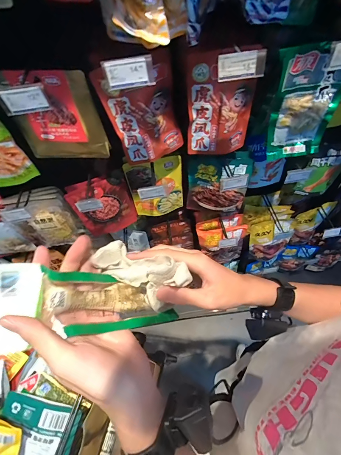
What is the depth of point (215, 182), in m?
0.819
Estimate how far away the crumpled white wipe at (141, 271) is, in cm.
29.9
